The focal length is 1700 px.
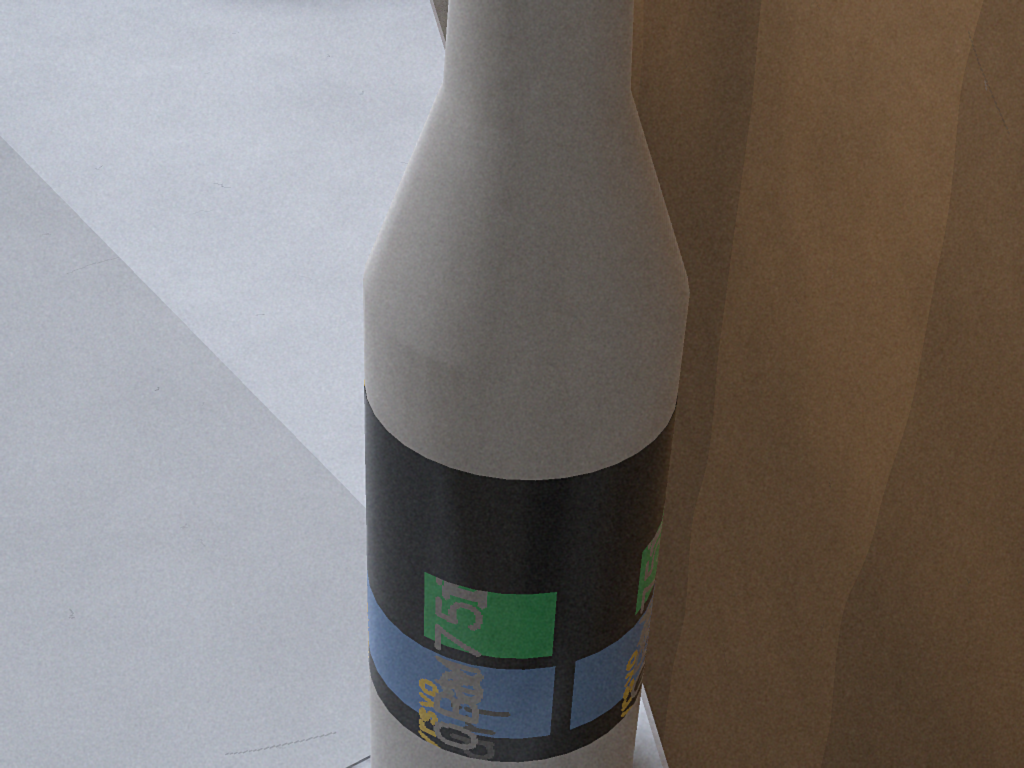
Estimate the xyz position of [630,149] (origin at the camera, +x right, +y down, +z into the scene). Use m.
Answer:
(0.020, -0.040, 0.287)

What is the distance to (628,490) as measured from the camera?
315 mm

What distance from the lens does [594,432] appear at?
30.0cm

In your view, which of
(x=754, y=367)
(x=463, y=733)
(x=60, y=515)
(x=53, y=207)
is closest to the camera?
(x=463, y=733)

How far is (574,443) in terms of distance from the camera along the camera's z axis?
300mm

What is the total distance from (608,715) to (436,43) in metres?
0.41

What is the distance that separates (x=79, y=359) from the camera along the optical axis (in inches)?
20.46

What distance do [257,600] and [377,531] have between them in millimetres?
117

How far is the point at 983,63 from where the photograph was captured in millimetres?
510

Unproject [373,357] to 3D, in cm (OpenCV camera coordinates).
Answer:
(-2.5, -0.5, 30.9)

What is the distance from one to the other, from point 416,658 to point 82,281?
0.26 m

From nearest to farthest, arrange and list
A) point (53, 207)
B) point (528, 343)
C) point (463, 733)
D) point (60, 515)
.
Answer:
point (528, 343), point (463, 733), point (60, 515), point (53, 207)

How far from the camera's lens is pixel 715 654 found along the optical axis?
0.86m

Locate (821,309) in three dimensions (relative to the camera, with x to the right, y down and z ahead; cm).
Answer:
(12.1, -2.9, 66.6)

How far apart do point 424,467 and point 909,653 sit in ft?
1.12

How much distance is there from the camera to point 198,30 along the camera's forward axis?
708 mm

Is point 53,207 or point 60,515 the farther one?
point 53,207

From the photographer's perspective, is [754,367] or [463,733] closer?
[463,733]

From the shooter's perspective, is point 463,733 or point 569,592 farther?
point 463,733

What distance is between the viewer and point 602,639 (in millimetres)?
335

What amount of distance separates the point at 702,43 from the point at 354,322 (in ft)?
1.08

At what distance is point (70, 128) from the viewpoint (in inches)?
25.07

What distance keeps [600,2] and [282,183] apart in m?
0.36
